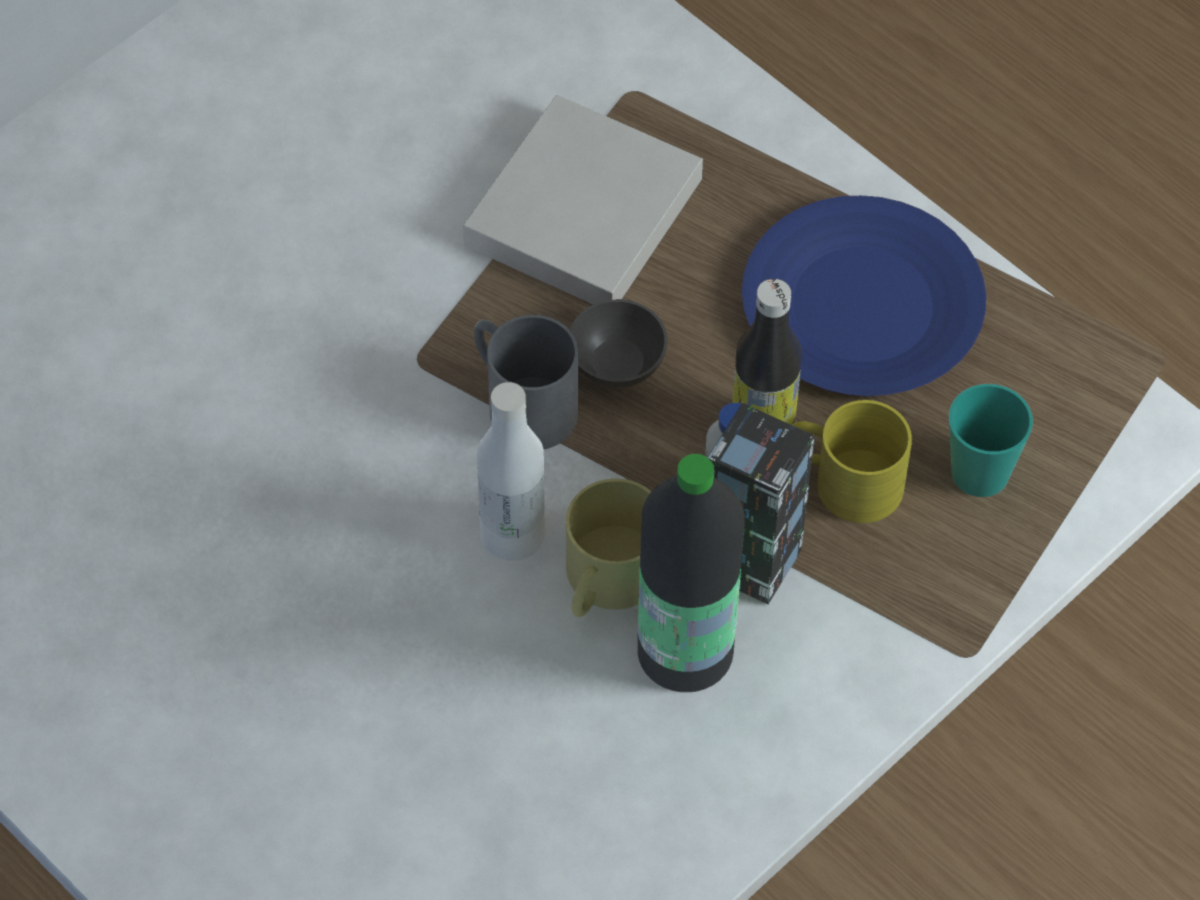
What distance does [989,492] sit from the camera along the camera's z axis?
3.095m

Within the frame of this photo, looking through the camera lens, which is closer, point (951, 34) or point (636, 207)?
point (636, 207)

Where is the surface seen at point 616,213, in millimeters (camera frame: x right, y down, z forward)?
(16, -231, 3233)

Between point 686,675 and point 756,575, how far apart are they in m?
0.117

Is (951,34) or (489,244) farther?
(951,34)

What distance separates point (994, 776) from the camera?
3973 millimetres

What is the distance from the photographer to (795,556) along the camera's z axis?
10.034ft

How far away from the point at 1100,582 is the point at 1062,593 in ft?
3.562

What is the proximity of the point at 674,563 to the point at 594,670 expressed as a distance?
236mm

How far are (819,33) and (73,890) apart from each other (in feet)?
6.845

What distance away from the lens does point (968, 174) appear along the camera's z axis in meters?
4.454

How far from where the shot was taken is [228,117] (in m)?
3.339

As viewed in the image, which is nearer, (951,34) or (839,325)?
(839,325)

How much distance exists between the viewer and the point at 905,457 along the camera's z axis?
9.926 feet

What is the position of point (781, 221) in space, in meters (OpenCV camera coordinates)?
(0.178, -0.224, 3.246)

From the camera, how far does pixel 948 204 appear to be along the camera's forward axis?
4427 millimetres

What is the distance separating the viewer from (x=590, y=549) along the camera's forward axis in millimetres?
3067
